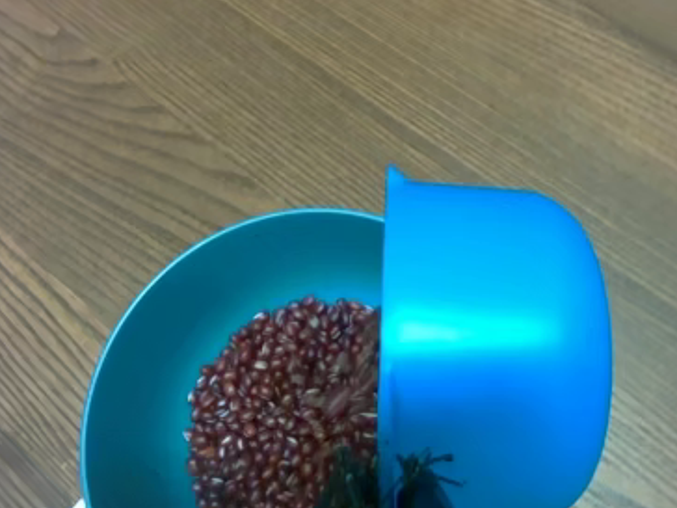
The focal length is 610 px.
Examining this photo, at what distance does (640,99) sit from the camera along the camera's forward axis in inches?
15.18

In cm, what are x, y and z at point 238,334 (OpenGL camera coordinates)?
(-4.6, -3.8, -29.0)

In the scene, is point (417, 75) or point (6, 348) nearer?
point (6, 348)

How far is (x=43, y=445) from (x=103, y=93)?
22.2cm

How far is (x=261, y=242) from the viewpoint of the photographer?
0.869ft

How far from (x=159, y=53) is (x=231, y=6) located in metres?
0.061

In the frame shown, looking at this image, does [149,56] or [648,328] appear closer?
[648,328]

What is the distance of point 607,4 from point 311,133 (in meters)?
0.227

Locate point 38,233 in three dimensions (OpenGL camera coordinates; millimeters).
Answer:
(-176, 12, -376)

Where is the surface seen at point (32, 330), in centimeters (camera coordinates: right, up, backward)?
(-16.9, -4.3, -35.2)

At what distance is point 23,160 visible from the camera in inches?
15.60

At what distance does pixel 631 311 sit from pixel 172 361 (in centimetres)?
24.8

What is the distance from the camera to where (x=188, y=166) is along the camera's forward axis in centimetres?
38.8

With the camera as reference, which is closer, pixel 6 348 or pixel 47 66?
pixel 6 348

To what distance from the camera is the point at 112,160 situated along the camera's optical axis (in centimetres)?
39.2

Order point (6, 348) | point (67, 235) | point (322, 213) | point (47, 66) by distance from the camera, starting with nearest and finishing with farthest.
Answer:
point (322, 213)
point (6, 348)
point (67, 235)
point (47, 66)

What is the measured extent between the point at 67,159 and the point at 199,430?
0.211 metres

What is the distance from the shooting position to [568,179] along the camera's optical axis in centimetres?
36.6

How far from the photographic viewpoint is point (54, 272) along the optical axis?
365 mm

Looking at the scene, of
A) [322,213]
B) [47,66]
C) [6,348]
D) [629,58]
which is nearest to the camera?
[322,213]

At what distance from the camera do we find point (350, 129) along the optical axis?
1.283 feet

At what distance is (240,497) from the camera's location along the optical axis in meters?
0.266
